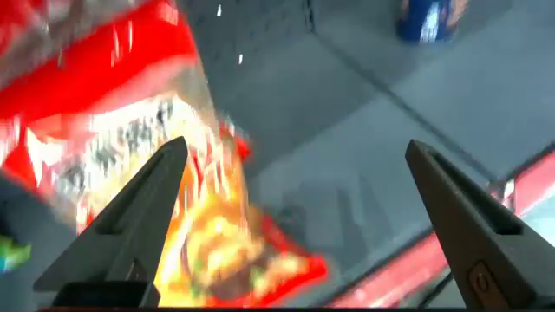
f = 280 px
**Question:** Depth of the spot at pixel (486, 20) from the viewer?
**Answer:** About 33.8 centimeters.

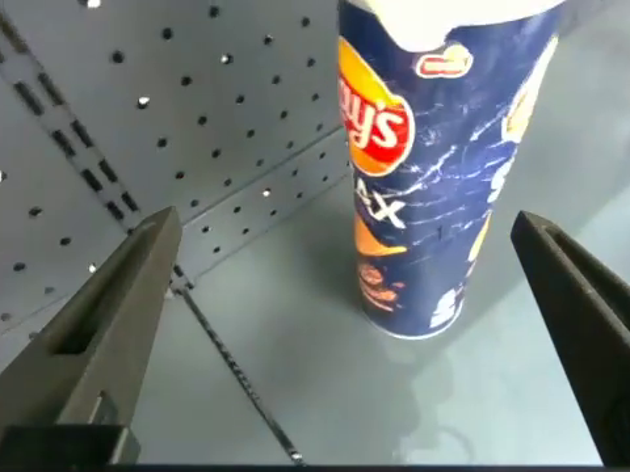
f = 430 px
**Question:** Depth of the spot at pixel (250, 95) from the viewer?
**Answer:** About 25.8 centimeters.

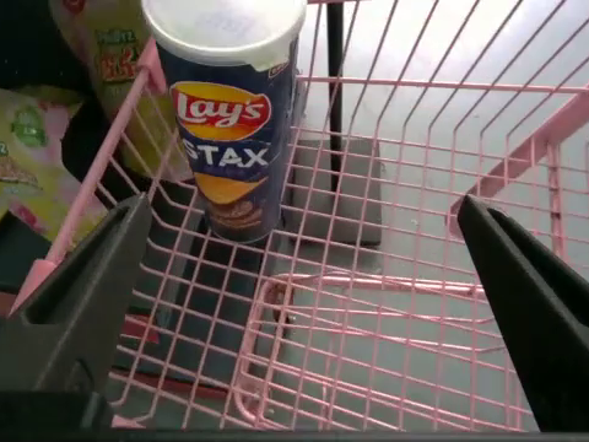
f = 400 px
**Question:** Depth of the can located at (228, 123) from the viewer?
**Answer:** About 20.1 centimeters.

